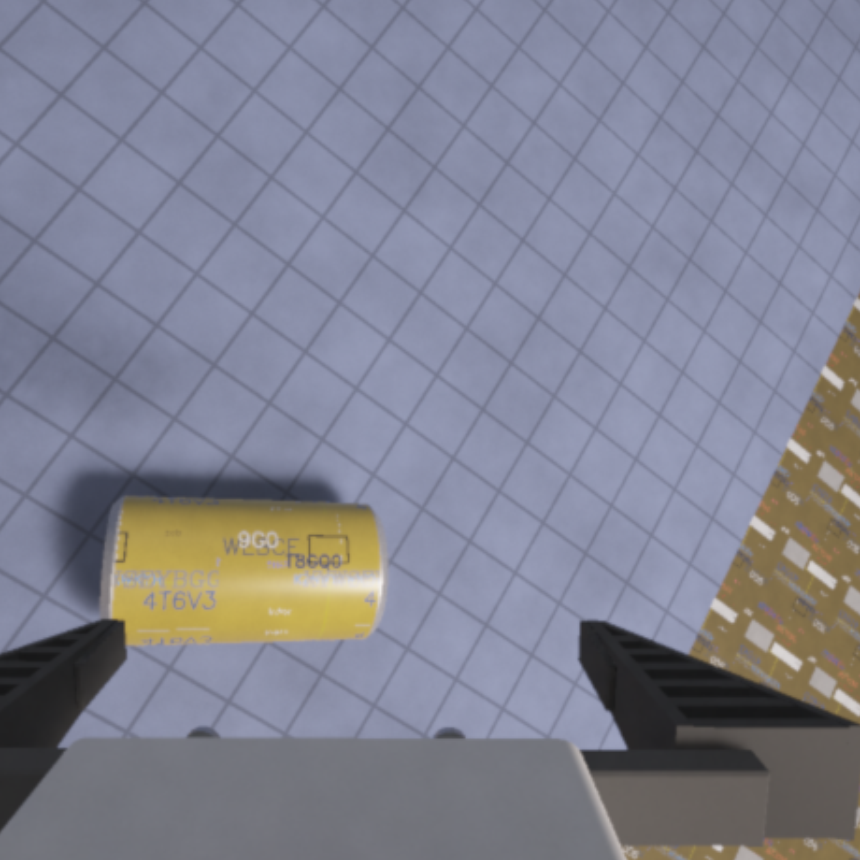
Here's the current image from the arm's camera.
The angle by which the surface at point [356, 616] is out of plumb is 57°.
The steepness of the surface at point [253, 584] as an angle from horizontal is 4°.
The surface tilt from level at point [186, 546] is 23°.
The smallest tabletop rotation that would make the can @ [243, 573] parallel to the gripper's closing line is 2°.
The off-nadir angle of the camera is 21°.
